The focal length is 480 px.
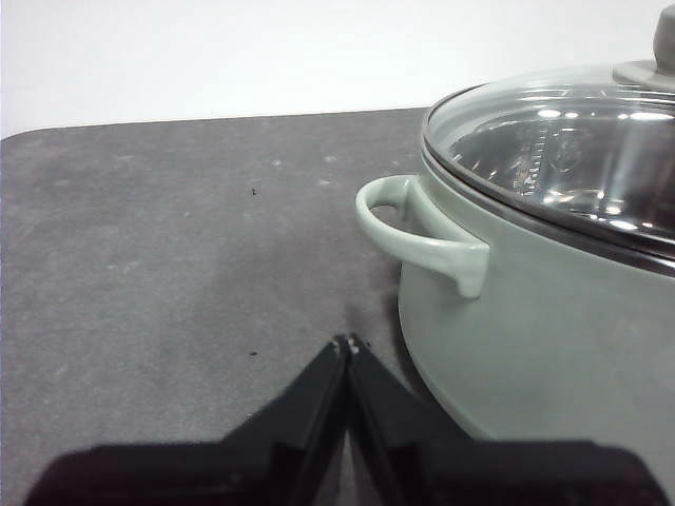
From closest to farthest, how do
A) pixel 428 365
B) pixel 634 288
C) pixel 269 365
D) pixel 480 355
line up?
pixel 634 288
pixel 480 355
pixel 428 365
pixel 269 365

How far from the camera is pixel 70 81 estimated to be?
688mm

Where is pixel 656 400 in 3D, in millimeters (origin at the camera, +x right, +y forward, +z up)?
(103, 159, -48)

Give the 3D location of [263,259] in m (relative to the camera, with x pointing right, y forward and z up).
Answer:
(-0.070, 0.404, -0.005)

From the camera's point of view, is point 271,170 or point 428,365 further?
point 271,170

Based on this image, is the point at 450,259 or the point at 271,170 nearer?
the point at 450,259

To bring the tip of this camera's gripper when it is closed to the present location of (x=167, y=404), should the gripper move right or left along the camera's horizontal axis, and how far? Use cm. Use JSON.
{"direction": "left", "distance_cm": 10.2}

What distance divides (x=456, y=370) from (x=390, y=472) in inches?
6.31

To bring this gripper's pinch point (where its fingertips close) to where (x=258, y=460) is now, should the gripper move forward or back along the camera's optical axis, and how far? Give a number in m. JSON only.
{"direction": "back", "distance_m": 0.078}

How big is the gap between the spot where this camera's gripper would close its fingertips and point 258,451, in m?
0.077

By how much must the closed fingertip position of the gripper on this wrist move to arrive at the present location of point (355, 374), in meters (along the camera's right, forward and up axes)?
(0.002, -0.028, 0.000)

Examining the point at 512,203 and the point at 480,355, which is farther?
the point at 480,355

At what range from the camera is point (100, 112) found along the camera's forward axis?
717mm

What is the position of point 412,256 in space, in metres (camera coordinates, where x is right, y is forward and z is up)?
(0.026, 0.187, -0.001)

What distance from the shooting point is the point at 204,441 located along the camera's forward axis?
0.821 ft

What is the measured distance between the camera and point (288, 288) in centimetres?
36.8

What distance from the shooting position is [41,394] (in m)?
0.281

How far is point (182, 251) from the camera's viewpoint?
0.415 meters

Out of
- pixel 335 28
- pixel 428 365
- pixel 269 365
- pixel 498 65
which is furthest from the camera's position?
pixel 498 65

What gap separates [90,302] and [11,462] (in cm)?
13.3

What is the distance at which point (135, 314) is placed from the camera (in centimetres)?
34.3

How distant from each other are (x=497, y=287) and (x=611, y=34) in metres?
0.802

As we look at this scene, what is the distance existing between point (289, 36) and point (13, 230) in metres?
0.452

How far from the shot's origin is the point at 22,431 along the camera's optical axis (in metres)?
0.259

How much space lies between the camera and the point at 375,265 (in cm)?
39.4

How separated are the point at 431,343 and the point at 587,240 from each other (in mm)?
103

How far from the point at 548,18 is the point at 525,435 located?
0.753m
